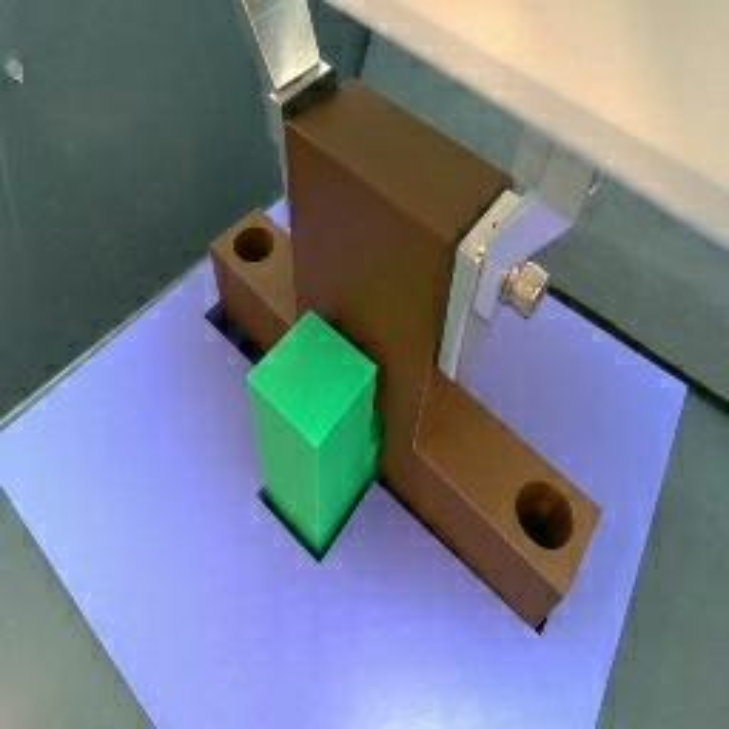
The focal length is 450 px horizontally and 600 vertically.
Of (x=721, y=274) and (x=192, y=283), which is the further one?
(x=721, y=274)

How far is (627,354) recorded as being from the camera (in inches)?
8.98

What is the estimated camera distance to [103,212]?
26.9cm

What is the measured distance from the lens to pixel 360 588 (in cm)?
16.3

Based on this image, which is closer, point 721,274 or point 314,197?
point 314,197

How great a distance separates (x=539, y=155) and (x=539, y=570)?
97 mm

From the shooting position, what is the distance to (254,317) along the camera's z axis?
20.5 cm

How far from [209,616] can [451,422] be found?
10.1cm

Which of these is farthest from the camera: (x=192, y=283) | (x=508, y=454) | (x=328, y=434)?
(x=192, y=283)

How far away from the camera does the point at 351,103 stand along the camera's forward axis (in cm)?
13.6

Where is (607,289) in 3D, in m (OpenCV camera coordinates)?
(0.175, -0.039, 0.306)

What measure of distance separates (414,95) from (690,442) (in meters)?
0.27

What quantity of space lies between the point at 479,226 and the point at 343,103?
0.05m

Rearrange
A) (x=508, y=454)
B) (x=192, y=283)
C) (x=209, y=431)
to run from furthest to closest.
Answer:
(x=192, y=283) → (x=209, y=431) → (x=508, y=454)

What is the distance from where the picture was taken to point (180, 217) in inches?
12.15

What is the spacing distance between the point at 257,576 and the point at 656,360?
11.21 inches

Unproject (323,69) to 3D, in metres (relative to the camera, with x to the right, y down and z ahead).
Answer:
(-0.010, -0.068, 0.137)

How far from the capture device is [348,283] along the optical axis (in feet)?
0.47

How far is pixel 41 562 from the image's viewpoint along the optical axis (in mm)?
211

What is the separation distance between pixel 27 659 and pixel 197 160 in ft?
0.77

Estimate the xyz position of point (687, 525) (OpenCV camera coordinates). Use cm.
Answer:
(18.3, 6.7, 24.3)

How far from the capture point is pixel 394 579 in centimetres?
16.5
